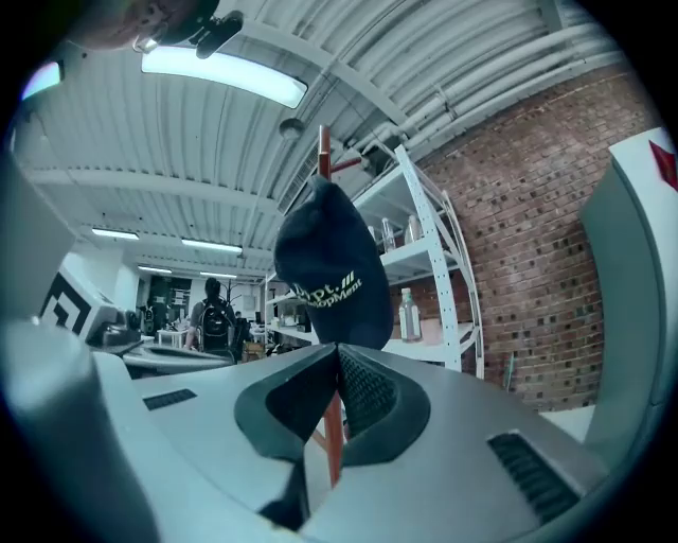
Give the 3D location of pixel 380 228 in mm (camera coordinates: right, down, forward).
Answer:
(347, -338, 1305)

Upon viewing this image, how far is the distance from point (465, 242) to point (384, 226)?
2.162 ft

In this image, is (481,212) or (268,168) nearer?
(481,212)

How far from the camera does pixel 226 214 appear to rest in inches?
94.34

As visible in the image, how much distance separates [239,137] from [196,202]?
146.7 centimetres

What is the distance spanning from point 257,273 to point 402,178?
5.256 m

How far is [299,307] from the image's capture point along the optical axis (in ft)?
9.862

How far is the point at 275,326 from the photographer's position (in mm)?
2230

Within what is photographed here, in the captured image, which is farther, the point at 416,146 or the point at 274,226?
the point at 274,226

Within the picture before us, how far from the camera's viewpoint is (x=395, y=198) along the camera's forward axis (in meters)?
0.926

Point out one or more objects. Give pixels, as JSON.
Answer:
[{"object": "cap", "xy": [327, 272]}, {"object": "rack pole", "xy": [323, 150]}]

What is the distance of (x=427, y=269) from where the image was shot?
103.2 centimetres

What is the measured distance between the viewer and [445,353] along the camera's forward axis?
0.456m

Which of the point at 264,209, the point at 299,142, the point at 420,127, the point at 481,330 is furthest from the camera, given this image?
the point at 264,209

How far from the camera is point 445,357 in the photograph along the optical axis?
45.3 centimetres

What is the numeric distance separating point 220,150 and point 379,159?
5.812 ft

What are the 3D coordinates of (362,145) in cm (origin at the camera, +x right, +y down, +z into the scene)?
(22.3, -118.1, 131.3)

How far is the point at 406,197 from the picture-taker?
0.913 m
